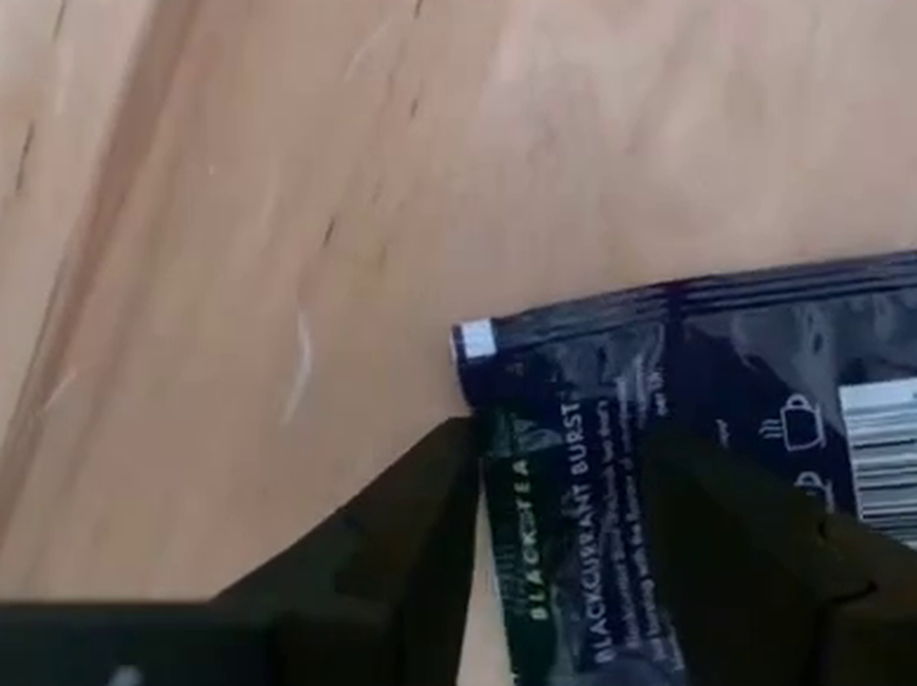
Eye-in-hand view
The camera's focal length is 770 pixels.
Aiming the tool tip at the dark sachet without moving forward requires 3.0 cm right and 1.8 cm up.
